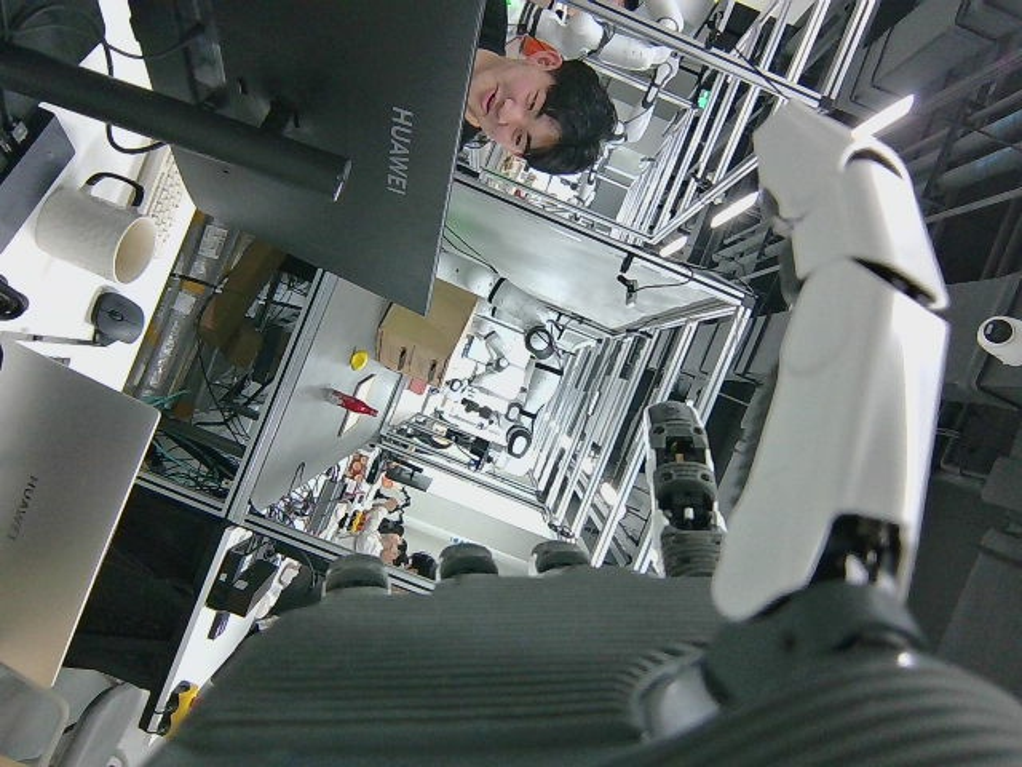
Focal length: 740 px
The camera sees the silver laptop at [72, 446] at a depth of 78.4 centimeters.
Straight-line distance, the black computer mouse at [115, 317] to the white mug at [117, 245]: 22.2 centimeters.
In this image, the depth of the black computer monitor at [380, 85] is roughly 62.0 centimeters.
